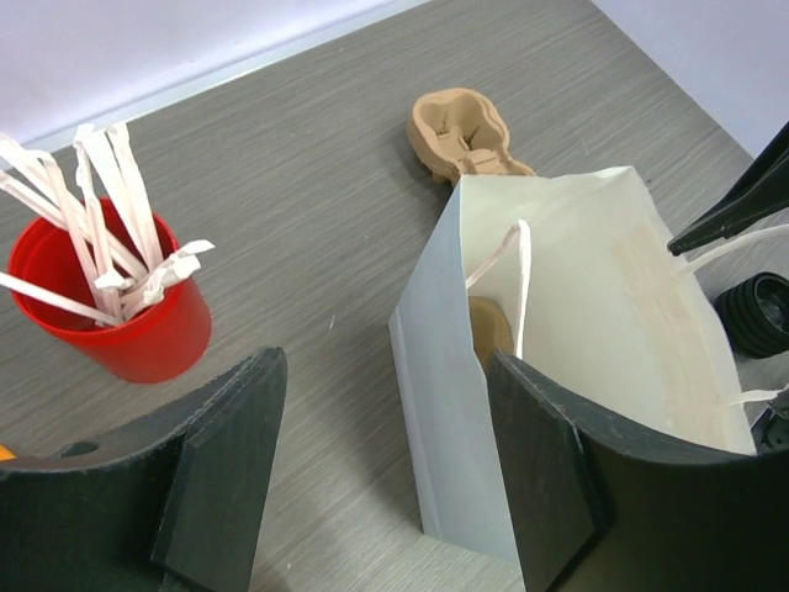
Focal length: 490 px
How far forward until the jaws are level with the red cup? Answer in mm.
Answer:
~130 mm
Relative to the hand, does the red cup fall on the left or right?
Answer:
left
